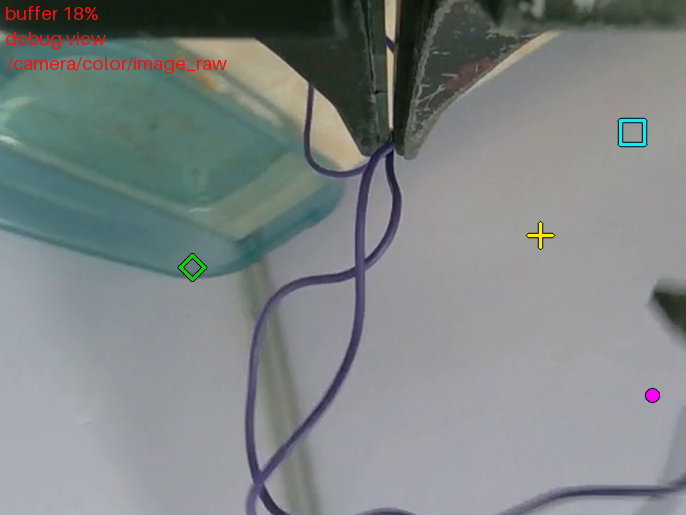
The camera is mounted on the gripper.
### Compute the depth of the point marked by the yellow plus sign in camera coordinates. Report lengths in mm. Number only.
664

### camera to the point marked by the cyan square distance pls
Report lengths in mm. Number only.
630

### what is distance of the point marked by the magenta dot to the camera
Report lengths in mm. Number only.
565

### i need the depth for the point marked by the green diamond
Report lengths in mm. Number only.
751

